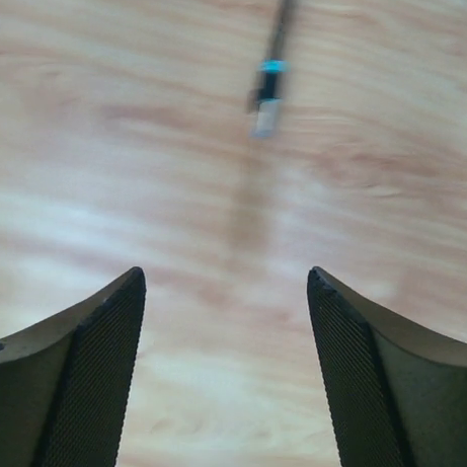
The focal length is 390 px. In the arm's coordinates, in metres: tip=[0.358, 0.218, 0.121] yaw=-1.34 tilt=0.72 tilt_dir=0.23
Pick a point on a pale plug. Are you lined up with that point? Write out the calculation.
Pale plug: at (264, 118)
Going straight down, the gripper lands at: (228, 233)
Gap right in the image ≈ 0.022 m
Gap up in the image ≈ 0.071 m
Image right, in the arm's axes = (cos(yaw), sin(yaw)) = (cos(-1.34), sin(-1.34)) = (0.229, -0.973)
Image up, in the arm's axes = (-sin(yaw), cos(yaw)) = (0.973, 0.229)
Move = gap right · image right + gap up · image up = 0.022 · (0.229, -0.973) + 0.071 · (0.973, 0.229) = (0.074, -0.005) m
Target = tip + move = (0.358, 0.218) + (0.074, -0.005) = (0.432, 0.213) m
Distance to move = √(0.074² + (-0.005)²) = 0.074 m
Lined up (within 0.02 m)? 0.074 ≥ 0.02, so no
